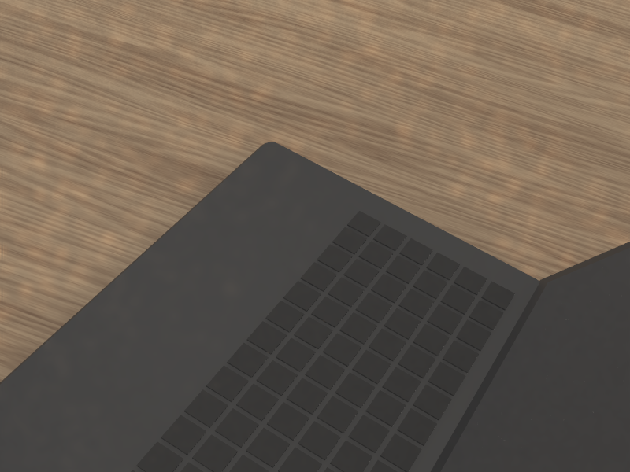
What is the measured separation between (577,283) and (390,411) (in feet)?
0.444

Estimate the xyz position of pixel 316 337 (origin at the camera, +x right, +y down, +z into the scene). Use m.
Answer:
(0.001, 0.057, 0.500)

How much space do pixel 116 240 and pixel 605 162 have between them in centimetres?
36.9

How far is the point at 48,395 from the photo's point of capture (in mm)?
449

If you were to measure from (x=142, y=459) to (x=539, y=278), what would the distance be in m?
0.283

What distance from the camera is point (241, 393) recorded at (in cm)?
46.8

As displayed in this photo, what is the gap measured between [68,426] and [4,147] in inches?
8.83

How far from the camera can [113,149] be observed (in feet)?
1.961

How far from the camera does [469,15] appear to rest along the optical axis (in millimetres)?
790

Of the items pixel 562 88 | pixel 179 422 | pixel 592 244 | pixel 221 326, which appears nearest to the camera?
pixel 179 422

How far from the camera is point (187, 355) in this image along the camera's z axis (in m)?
0.479

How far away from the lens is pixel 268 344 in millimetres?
491

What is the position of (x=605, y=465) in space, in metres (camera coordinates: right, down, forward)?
(0.113, 0.090, 0.349)

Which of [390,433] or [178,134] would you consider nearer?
[390,433]

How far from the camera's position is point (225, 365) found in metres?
0.478

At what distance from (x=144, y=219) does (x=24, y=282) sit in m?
0.085

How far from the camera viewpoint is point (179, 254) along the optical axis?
52.7 centimetres

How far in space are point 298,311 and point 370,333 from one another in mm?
43

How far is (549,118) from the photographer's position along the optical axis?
702 millimetres

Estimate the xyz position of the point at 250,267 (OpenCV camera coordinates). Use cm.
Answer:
(-3.8, 1.8, 52.9)

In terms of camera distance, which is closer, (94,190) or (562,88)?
(94,190)

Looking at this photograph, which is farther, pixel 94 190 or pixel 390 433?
pixel 94 190

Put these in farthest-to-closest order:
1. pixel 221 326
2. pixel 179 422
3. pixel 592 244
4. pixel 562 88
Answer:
pixel 562 88, pixel 592 244, pixel 221 326, pixel 179 422
